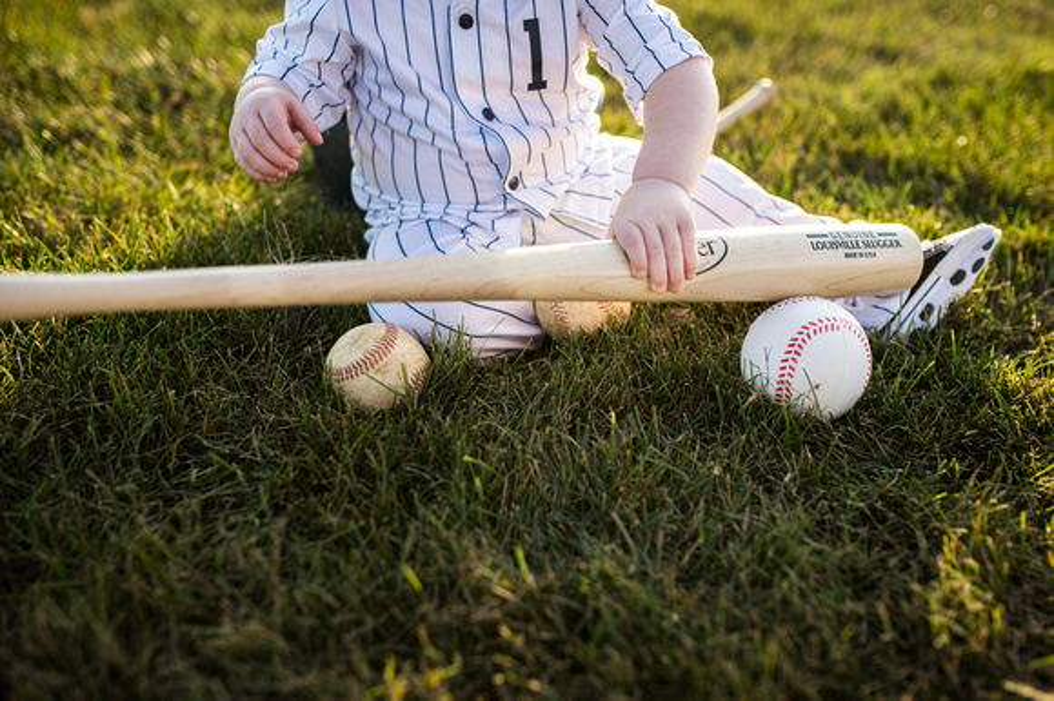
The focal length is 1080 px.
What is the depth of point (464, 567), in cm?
63.9
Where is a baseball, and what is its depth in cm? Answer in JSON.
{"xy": [807, 356], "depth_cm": 75.8}
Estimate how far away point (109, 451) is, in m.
0.72
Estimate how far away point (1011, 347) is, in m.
0.88
